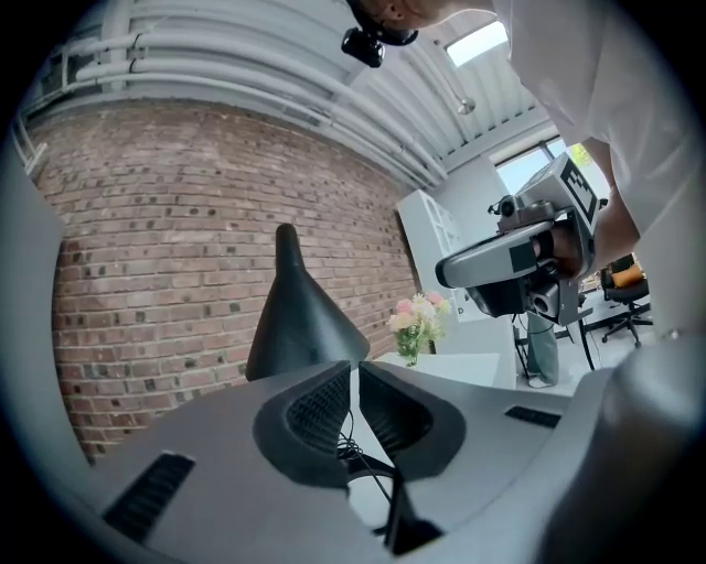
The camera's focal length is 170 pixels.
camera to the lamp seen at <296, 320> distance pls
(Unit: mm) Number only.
161

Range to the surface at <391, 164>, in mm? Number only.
1739

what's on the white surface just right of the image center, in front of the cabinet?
It's a glass vase of pink, white and yellowish flowers.

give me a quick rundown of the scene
Fisheye view over a grey gripper with black textured fingers, with a black cone-shaped object just beyond them. Behind that there's a brick wall, a white cabinet and some furniture under a white ceiling with exposed pipes. On the right, someone in a white top is holding a grey and white handheld device with a square marker on it.

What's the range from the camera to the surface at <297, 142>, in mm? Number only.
976

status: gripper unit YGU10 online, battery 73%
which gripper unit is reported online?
Unit YGU10.

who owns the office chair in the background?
Can't tell who owns it from a photo.

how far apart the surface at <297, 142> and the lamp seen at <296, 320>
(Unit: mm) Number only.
1361

